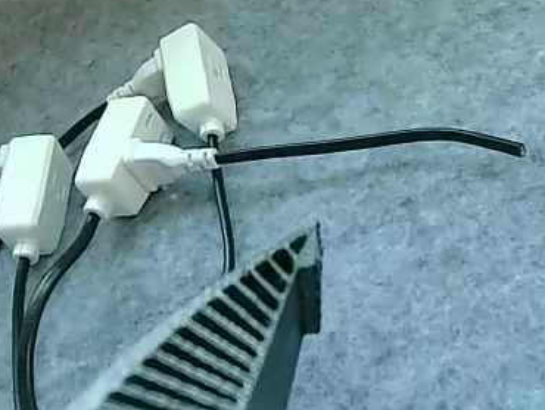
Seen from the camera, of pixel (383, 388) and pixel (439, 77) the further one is pixel (439, 77).
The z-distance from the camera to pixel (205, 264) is 270 mm.
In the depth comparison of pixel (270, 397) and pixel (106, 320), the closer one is pixel (270, 397).
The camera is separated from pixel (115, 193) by 281 mm.
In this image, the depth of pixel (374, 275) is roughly 238 mm.
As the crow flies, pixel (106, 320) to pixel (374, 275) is 109 mm.
